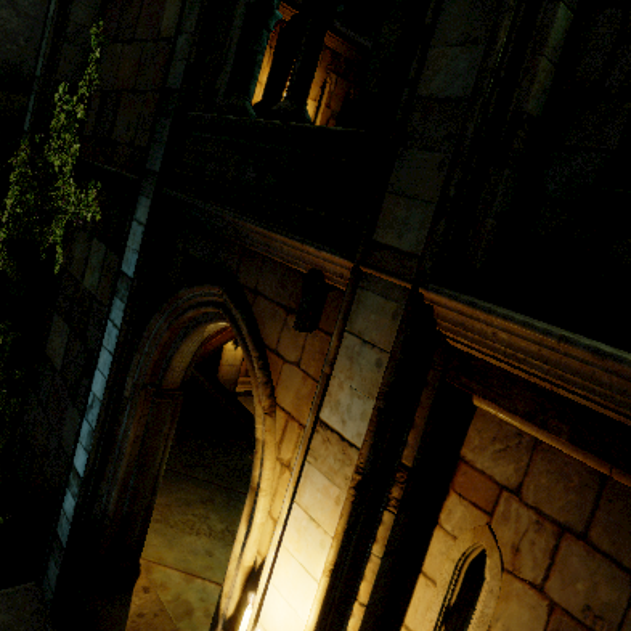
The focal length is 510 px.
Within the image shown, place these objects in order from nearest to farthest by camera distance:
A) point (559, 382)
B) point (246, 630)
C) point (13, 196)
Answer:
point (559, 382) < point (246, 630) < point (13, 196)

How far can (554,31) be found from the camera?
2805 millimetres

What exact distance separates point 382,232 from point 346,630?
2626 mm

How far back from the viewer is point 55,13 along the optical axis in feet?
26.3

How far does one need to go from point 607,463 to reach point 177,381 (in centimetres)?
467

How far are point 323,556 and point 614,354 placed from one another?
2270 millimetres

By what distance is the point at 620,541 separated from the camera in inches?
107

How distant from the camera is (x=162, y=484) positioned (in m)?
9.83

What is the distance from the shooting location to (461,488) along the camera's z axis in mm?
3337

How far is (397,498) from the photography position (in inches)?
134

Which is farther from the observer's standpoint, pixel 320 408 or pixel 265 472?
pixel 265 472

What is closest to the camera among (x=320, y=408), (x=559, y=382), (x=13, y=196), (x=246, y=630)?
(x=559, y=382)

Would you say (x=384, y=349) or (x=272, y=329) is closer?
(x=384, y=349)

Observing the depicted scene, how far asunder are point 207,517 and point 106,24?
8584 mm

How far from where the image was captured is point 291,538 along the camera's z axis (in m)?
3.81

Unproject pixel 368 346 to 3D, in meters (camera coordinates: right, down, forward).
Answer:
(0.34, 0.18, 3.39)

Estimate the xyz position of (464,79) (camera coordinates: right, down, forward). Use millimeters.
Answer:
(895, -1427, 2964)

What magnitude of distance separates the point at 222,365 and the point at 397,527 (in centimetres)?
1071

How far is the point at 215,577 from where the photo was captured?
8.04m

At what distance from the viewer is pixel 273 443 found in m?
4.25

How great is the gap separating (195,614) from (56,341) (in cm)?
455

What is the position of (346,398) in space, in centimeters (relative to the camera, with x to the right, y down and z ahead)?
(20, 54, 351)

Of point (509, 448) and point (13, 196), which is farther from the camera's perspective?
point (13, 196)
